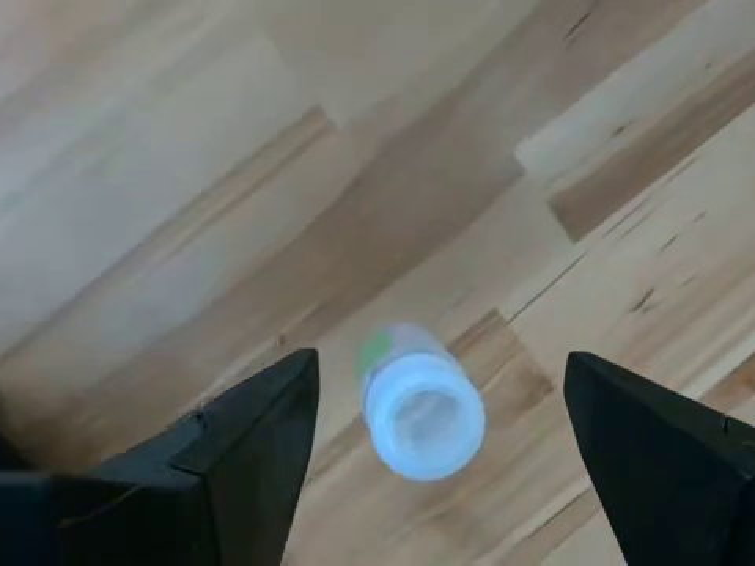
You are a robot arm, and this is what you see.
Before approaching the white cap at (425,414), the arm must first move 0.2 inches to the left and 1.1 inches down.
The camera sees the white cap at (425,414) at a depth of 5.7 inches.
